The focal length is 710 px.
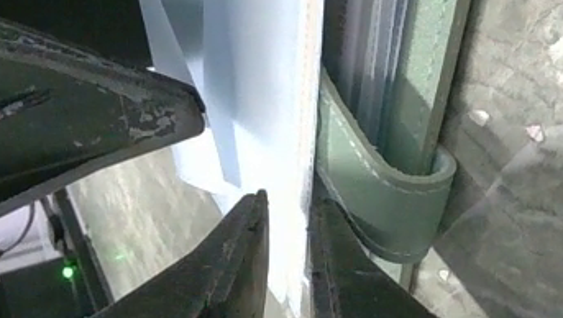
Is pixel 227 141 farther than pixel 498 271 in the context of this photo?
Yes

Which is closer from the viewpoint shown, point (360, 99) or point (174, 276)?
point (174, 276)

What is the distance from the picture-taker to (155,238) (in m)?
0.366

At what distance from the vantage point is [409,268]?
0.494ft

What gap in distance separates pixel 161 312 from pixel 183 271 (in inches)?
0.61

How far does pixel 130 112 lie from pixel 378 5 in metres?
0.068

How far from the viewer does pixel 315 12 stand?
0.136 metres

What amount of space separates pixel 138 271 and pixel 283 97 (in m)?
0.292

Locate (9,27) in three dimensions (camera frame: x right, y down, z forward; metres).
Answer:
(-0.061, -0.030, 0.161)

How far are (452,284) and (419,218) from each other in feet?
0.057

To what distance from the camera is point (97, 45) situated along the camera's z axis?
212 mm

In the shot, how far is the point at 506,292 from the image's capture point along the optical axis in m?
0.128

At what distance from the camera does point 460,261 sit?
0.138 m

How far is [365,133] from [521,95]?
0.039 metres

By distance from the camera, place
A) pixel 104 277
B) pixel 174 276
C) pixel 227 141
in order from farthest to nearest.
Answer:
pixel 104 277 → pixel 227 141 → pixel 174 276

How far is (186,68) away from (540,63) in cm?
10.7

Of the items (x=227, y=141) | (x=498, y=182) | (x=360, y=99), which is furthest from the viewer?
(x=227, y=141)

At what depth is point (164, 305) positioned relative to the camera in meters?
0.088

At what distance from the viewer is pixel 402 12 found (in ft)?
0.426

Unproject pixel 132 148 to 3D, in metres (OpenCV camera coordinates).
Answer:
(-0.036, -0.003, 0.176)

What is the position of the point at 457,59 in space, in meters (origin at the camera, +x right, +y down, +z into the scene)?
(0.031, -0.018, 0.125)

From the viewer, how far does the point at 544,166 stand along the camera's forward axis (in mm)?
112

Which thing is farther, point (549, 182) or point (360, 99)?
point (360, 99)
